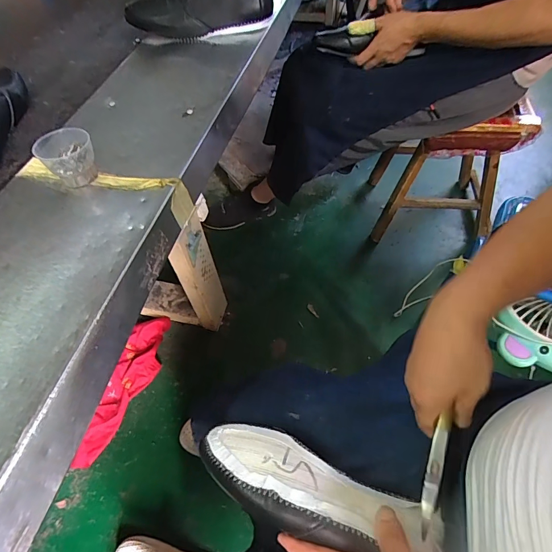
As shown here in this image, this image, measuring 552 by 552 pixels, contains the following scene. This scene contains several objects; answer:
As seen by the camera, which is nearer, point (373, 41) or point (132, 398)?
point (373, 41)

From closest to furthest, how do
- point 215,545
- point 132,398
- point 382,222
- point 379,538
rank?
1. point 379,538
2. point 215,545
3. point 132,398
4. point 382,222

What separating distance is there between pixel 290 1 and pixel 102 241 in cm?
67.7

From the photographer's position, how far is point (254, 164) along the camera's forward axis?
4.551 ft

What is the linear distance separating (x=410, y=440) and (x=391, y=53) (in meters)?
0.811

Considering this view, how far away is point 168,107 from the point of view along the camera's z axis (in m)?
0.570

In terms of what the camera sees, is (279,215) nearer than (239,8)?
No

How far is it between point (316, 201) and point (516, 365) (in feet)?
2.929

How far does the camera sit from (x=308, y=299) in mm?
1147

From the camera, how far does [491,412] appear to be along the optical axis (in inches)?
14.94

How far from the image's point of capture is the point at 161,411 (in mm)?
984

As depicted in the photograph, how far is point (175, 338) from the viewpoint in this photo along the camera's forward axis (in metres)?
1.091

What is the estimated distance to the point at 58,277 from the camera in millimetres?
389

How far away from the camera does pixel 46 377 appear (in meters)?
0.328

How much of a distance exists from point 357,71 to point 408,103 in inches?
5.98

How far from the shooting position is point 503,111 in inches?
34.58

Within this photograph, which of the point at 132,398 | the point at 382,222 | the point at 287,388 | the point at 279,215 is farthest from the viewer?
the point at 279,215

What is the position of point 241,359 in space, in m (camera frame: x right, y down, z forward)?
(-0.100, 0.239, 1.058)

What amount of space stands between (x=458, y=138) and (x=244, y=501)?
35.93 inches

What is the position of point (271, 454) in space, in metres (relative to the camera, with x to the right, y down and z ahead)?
(-0.005, 0.191, 0.395)

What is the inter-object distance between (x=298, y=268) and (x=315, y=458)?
86.3cm

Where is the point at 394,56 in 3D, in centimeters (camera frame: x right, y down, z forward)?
(26.7, -49.6, 83.4)
